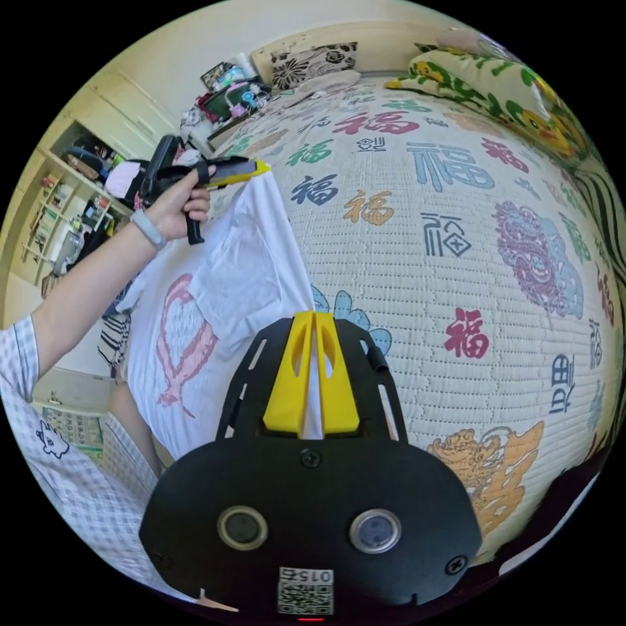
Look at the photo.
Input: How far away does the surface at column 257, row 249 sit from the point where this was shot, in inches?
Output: Maybe 8.5 inches.
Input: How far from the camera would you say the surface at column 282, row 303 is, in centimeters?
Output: About 18.7 centimeters from the camera.
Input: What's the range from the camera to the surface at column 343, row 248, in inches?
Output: I'd say 7.0 inches.
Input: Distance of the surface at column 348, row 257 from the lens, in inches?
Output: The depth is 6.9 inches.
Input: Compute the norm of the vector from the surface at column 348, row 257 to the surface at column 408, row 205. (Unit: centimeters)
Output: Around 9.5 centimeters.
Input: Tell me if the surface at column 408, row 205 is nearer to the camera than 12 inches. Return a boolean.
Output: true
